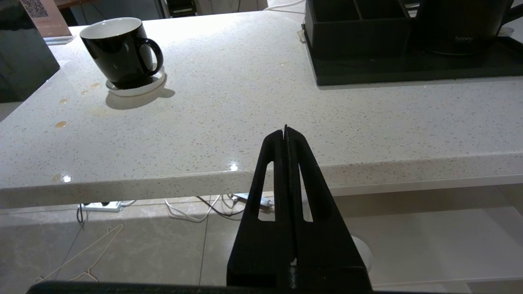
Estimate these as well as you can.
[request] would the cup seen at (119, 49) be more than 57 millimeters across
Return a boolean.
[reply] True
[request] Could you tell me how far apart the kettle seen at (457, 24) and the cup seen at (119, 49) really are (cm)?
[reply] approx 53.6 centimeters
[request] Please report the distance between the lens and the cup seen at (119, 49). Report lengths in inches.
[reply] I'd estimate 15.0 inches.
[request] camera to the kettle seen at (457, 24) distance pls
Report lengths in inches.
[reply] The depth is 17.0 inches.
